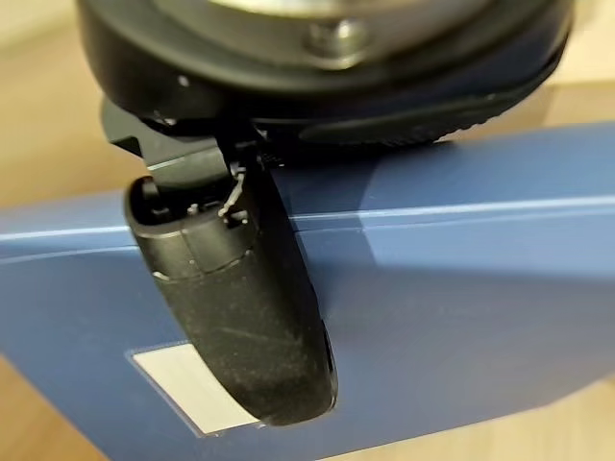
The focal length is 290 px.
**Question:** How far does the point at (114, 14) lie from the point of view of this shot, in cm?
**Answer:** 4.2 cm

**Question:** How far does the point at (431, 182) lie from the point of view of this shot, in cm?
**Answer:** 7.9 cm

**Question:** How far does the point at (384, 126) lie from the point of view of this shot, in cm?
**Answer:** 6.0 cm

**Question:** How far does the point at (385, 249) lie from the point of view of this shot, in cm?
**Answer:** 8.0 cm

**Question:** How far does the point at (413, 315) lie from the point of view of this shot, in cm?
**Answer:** 9.5 cm

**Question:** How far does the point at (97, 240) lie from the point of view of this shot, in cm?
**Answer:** 8.2 cm

